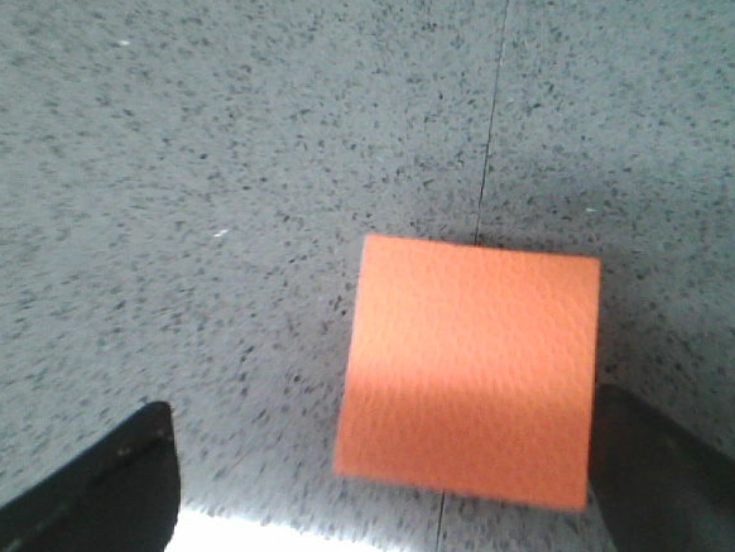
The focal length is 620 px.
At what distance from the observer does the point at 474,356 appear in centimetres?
15.1

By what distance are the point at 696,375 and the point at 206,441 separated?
0.547ft

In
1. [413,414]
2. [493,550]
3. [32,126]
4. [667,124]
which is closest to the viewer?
[413,414]

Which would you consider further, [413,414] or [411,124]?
[411,124]

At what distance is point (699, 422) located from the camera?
202mm

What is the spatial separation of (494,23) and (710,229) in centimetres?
11.0

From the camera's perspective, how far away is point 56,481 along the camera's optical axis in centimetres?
8.7

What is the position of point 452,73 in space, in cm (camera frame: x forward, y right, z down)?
(23.9, 3.3, -7.8)

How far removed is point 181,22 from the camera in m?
0.259

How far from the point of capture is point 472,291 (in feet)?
0.509

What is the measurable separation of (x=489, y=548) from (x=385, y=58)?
0.593ft

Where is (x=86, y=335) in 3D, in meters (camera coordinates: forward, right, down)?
(0.234, -0.104, 0.022)

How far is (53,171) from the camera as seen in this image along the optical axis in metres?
0.251

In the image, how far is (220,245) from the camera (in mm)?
235

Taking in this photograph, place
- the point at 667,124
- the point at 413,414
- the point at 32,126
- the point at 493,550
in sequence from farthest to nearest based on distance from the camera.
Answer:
the point at 32,126 → the point at 667,124 → the point at 493,550 → the point at 413,414

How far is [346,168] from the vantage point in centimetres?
23.6

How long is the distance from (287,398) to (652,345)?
0.411 ft

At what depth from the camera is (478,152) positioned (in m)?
0.231

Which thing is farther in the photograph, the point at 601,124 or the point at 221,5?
the point at 221,5

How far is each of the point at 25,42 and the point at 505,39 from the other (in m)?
0.200

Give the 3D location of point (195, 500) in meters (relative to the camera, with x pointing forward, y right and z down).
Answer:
(0.216, -0.059, 0.077)
